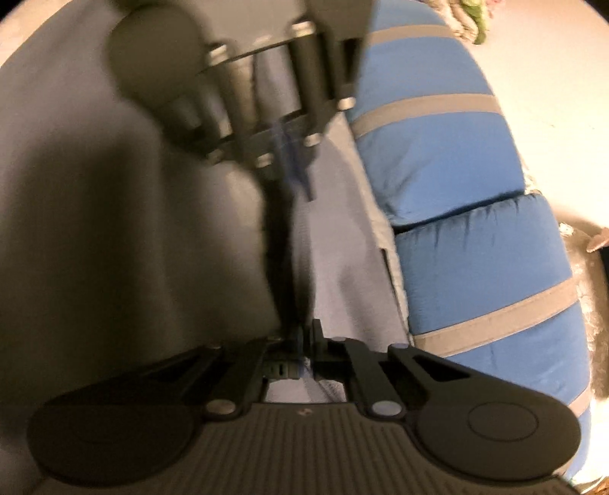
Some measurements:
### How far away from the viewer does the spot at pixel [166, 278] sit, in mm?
111

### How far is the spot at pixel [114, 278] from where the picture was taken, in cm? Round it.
9

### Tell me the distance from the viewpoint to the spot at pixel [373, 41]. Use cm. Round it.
46

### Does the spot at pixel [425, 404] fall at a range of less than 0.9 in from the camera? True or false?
false

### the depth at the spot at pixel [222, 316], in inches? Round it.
5

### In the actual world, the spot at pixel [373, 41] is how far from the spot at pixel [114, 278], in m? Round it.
0.64

